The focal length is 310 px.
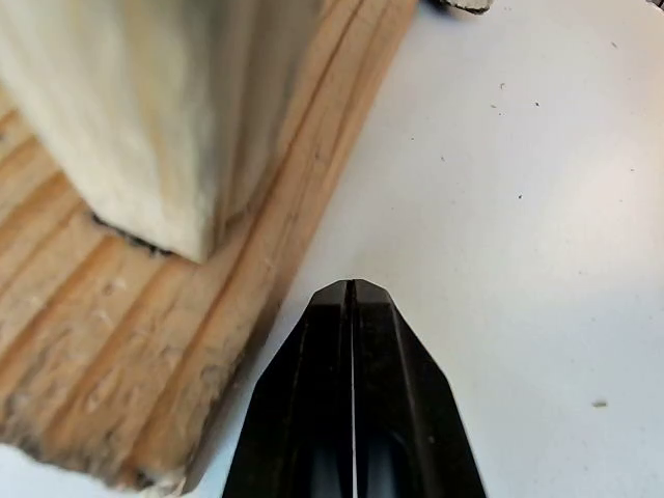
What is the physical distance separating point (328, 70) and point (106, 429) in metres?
0.118

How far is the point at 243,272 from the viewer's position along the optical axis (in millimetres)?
80

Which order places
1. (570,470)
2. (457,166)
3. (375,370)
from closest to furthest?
(375,370), (570,470), (457,166)

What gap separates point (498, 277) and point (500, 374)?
1.38 inches

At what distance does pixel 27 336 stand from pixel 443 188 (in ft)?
0.434

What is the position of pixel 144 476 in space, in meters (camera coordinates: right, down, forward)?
(-0.038, 0.040, 0.060)

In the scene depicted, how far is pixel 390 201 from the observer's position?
121 millimetres

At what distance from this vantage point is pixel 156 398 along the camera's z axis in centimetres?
6.4

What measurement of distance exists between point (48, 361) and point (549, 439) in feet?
0.436

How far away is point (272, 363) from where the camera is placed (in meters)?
0.065

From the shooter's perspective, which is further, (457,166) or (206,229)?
(457,166)

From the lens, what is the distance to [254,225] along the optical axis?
0.087 meters

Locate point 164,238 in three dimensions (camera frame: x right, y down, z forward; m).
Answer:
(-0.042, -0.007, 0.073)

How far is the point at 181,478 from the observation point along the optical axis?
6.2 centimetres

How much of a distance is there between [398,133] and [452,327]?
0.085 m

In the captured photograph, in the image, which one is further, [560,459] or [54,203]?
[560,459]

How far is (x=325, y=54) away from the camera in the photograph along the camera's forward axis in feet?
0.359

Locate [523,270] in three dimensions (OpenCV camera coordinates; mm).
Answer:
(69, 0, 122)

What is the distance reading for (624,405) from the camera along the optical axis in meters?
0.111

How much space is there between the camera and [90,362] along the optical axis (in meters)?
0.064

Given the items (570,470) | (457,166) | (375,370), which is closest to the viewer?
(375,370)

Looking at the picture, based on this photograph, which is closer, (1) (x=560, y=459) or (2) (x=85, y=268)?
(2) (x=85, y=268)

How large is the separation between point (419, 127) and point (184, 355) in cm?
13.0
